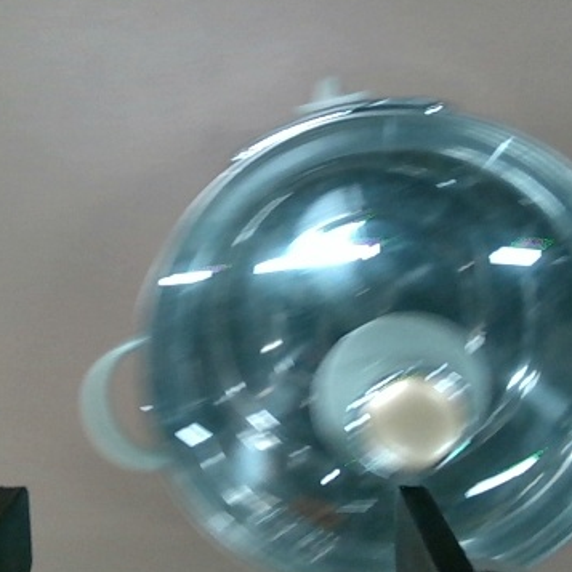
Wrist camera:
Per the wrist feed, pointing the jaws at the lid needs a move up.
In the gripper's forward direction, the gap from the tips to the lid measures 0.106 m.
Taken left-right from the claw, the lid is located 0.075 m right.
